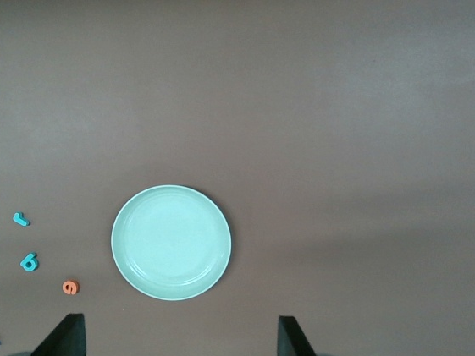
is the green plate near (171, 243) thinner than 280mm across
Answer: yes
